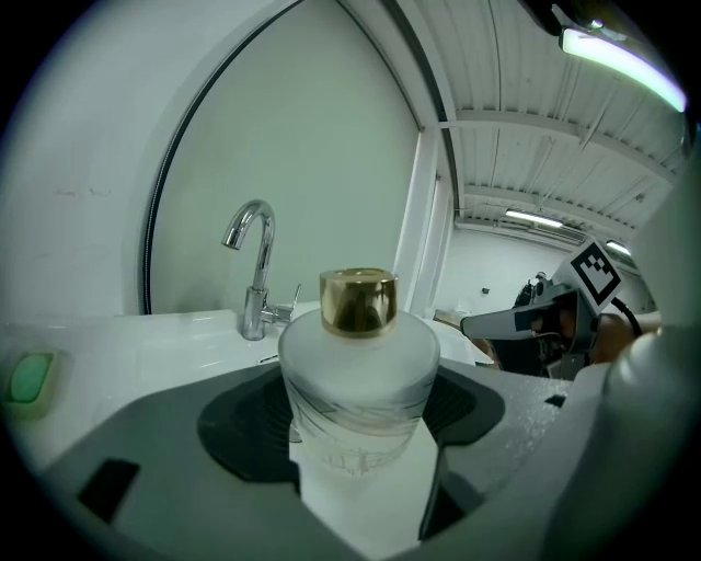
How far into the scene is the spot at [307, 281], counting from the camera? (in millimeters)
Around 680 millimeters.

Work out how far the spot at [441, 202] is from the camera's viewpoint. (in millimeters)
That's 2220 millimeters.

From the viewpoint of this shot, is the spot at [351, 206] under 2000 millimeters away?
yes

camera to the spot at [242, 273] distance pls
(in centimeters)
45.1 centimeters or so.

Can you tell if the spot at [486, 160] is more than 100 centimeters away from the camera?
yes

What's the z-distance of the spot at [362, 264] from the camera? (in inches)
Roughly 39.9 inches.

